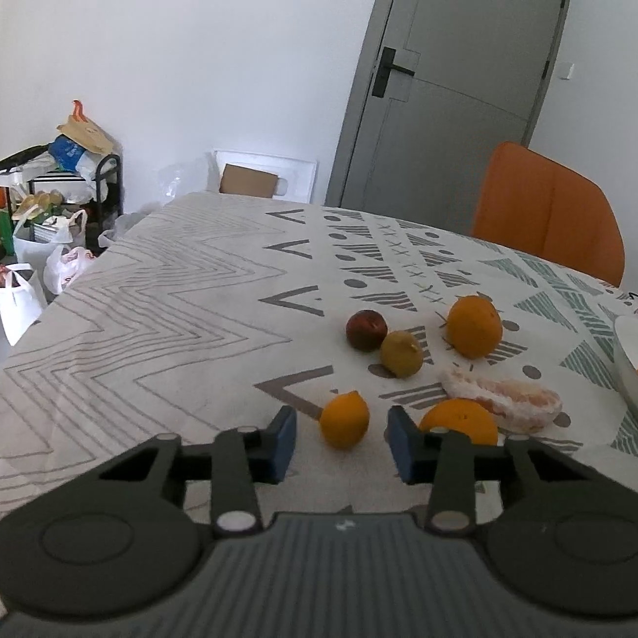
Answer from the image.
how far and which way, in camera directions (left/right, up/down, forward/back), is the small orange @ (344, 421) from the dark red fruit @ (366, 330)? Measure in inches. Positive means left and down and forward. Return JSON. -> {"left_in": 0.5, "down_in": 1.5, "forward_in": -2.6}
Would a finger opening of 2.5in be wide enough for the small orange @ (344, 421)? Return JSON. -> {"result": true}
